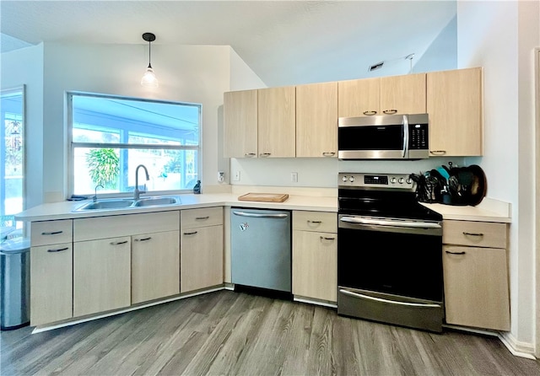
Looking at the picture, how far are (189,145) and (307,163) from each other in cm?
142

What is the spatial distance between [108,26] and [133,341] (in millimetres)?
2614

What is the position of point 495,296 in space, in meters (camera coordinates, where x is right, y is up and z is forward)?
(1.53, -0.73, 1.66)

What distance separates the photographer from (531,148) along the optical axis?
5.01 feet

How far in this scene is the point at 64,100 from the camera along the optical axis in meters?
2.42

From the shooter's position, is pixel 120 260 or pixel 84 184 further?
pixel 84 184

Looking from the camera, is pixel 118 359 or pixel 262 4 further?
pixel 262 4

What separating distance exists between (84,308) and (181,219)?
3.13ft

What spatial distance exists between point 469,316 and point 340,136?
168cm

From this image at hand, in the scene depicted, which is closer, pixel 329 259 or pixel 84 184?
pixel 329 259

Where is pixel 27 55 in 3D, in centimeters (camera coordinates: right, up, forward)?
(-242, 133, 245)

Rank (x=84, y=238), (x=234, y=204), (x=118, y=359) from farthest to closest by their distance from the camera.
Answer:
(x=234, y=204), (x=84, y=238), (x=118, y=359)

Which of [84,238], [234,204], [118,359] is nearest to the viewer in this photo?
[118,359]

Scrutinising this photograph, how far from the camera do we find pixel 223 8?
2.08 metres

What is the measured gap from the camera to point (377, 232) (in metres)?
1.87

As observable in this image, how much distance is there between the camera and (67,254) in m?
1.82

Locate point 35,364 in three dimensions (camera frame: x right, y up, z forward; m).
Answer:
(-1.42, -1.07, 1.49)

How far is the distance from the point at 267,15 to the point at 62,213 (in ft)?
7.69

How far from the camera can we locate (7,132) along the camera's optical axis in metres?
2.62

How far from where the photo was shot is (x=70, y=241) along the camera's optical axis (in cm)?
183

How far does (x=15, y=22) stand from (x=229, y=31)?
1782 mm

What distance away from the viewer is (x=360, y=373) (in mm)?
1431

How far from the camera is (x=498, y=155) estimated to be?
1.77m
